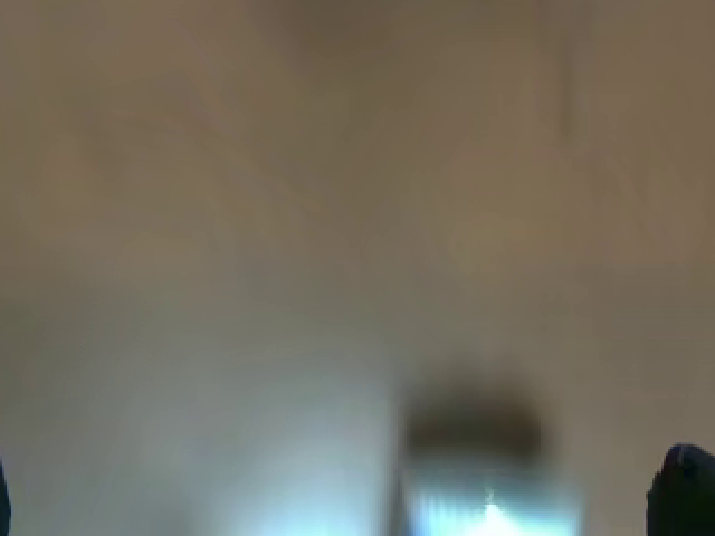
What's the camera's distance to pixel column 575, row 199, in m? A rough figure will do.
Around 0.40 metres

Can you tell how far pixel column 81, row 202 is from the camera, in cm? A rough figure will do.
Around 38 centimetres

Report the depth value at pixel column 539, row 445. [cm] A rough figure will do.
Around 39 centimetres

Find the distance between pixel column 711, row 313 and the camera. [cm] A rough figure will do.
Around 40 centimetres

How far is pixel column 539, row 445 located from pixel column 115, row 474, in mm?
Around 223 millimetres

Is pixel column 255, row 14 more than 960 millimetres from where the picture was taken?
No

